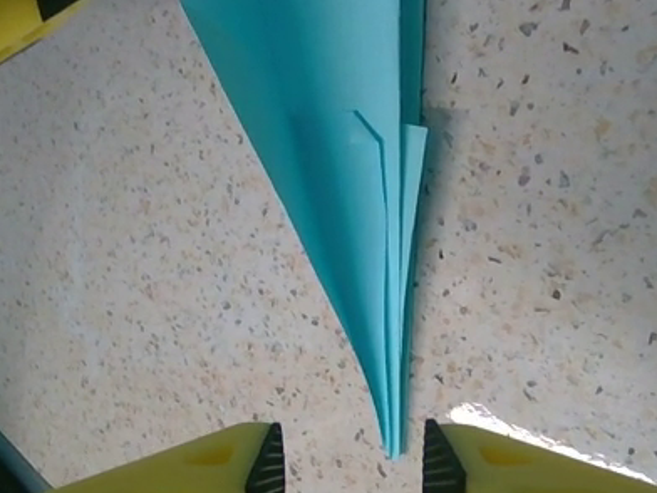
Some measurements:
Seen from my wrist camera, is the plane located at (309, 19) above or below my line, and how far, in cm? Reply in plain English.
That's 3.9 cm up, gripper frame.
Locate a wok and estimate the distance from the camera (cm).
I can't see the wok here.
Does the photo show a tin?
nope
